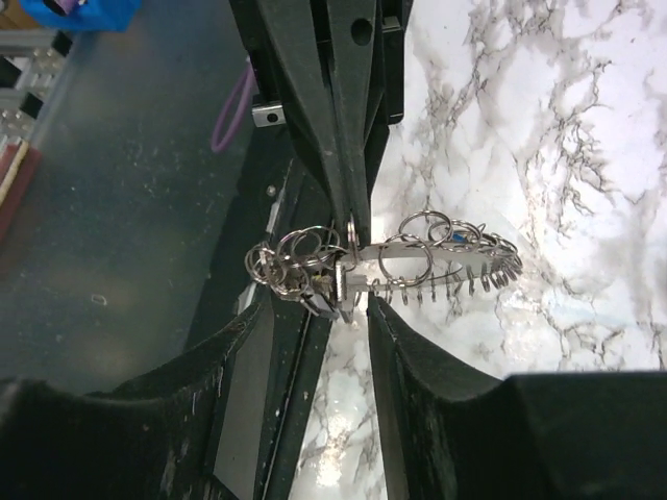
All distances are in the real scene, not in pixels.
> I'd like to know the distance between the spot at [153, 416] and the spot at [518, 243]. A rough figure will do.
0.38 m
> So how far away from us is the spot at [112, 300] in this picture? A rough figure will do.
0.48 m
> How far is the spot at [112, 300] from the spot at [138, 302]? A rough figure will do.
0.04 m
